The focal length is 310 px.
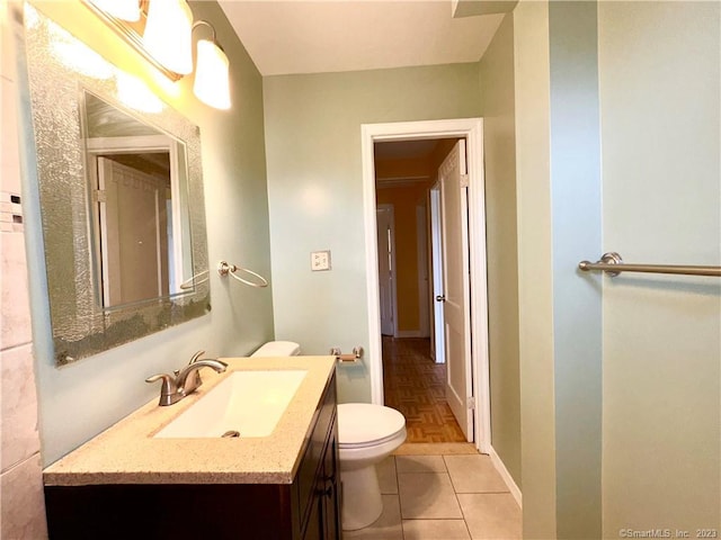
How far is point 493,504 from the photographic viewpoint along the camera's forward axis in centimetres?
154

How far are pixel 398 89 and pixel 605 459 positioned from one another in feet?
6.68

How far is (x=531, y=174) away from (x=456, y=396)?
1.70m

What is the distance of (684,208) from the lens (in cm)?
73

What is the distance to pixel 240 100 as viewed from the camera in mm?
1624

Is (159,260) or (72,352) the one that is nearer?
(72,352)

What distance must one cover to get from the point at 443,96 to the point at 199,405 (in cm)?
202

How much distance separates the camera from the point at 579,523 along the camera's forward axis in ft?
3.35

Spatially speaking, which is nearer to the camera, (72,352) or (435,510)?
(72,352)

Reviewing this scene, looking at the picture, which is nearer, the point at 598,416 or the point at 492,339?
the point at 598,416

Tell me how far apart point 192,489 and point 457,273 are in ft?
6.00

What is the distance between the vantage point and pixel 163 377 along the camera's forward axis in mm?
870

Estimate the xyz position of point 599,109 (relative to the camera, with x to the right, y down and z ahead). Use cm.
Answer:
(75, -50, 96)

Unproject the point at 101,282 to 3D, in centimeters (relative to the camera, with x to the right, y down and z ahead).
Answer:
(-62, 3, 74)

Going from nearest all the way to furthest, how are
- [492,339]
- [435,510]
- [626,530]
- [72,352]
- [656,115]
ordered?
[72,352]
[656,115]
[626,530]
[435,510]
[492,339]

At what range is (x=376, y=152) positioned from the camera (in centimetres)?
331

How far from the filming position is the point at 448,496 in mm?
1591

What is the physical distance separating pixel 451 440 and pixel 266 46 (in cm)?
264

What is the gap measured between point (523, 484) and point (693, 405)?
2.44ft

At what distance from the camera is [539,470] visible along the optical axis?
1117 mm

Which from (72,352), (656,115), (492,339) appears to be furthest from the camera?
(492,339)

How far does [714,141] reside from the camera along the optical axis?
26.3 inches

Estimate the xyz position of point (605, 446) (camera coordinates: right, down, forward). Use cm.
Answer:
(79, 57, 100)
